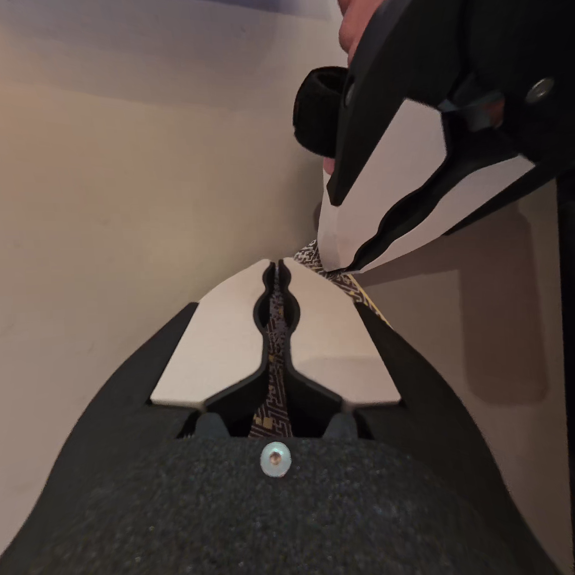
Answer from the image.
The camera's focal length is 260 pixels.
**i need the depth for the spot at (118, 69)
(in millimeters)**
162 mm.

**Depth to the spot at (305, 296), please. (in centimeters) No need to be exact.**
10 cm.

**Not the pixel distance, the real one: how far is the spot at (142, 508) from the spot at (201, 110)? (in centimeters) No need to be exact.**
20 cm.

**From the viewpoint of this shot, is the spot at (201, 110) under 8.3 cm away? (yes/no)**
No.

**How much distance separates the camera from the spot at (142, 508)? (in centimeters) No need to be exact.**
4 cm.

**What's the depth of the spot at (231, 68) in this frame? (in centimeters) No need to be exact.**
17 cm.

